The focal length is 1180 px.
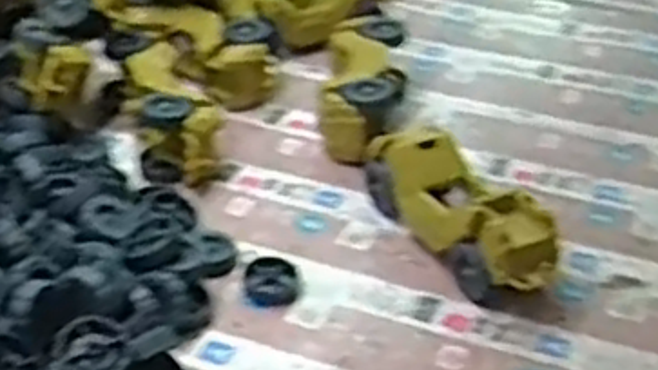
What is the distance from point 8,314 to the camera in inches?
26.06

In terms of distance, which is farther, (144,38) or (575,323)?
(144,38)

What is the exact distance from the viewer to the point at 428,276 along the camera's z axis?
2.599 feet

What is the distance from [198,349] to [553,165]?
323 millimetres

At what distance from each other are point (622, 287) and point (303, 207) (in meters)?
0.227

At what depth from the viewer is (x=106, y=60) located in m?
0.967

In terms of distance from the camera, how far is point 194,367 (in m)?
0.712

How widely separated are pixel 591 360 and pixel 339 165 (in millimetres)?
253

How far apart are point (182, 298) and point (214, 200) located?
0.481 ft

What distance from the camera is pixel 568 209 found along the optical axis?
84.6cm

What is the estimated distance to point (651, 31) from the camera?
1.049 meters

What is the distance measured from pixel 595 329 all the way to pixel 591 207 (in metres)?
0.127

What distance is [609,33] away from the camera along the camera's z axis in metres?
1.039

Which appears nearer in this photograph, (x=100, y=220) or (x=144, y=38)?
(x=100, y=220)

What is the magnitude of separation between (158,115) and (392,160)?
0.169m

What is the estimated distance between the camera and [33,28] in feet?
2.902

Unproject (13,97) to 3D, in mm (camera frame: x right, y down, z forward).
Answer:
(-239, -67, 885)

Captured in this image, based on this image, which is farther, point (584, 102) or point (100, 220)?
point (584, 102)

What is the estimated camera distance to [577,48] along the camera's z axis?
1.022 m

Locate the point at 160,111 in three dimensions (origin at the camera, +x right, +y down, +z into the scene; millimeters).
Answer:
(-120, -52, 834)

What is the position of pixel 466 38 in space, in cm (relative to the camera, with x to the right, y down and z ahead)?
(12.1, -12.8, 104.8)
